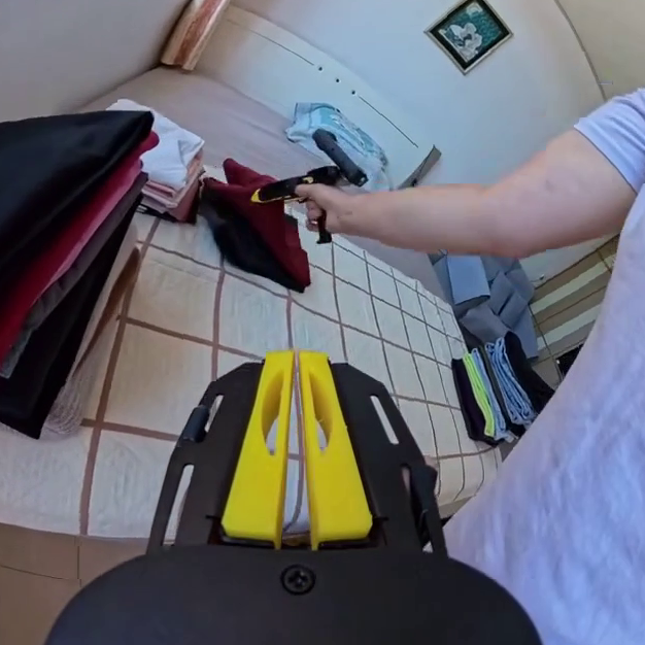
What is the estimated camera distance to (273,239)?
31.66 inches

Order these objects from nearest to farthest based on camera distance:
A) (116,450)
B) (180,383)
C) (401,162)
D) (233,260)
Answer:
(116,450) → (180,383) → (233,260) → (401,162)

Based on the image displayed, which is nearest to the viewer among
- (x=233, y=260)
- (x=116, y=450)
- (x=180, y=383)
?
(x=116, y=450)

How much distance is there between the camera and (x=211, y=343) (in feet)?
1.984

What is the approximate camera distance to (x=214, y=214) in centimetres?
79.6

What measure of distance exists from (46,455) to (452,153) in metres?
3.409

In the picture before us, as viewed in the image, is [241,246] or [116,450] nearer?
[116,450]

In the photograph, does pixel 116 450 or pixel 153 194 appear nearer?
pixel 116 450

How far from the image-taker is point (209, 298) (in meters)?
0.664

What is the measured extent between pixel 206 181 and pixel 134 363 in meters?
0.603

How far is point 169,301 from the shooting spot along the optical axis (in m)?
0.589

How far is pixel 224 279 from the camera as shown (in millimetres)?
720

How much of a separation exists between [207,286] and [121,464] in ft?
1.484

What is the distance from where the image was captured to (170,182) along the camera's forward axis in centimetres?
61.8

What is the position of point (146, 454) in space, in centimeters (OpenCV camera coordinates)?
(-29.9, 22.3, 40.0)

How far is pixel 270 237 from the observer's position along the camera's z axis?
80.0cm

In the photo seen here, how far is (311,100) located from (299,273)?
2369mm

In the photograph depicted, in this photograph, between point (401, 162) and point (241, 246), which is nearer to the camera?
point (241, 246)

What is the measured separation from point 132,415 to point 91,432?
81 millimetres

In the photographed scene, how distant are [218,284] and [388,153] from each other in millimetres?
2639

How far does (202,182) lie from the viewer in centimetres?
78.4

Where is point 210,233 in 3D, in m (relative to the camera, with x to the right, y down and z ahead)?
(-0.315, -0.264, 0.777)

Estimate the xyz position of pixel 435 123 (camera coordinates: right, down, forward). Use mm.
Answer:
(1112, -1908, 2326)
